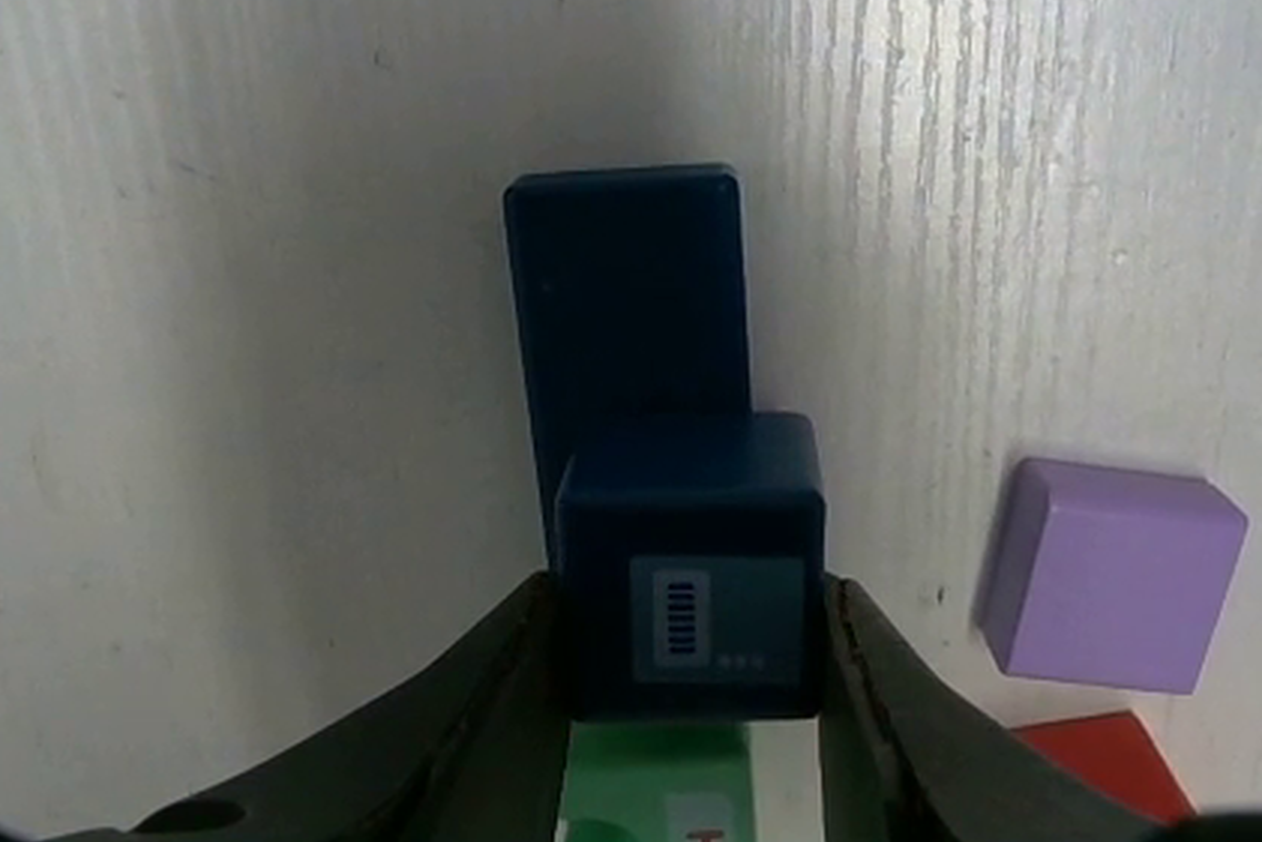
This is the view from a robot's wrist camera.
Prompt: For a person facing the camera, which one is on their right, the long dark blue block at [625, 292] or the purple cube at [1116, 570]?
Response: the long dark blue block

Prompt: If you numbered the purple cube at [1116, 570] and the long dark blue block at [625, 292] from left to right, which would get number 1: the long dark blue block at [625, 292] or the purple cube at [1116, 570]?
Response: the long dark blue block

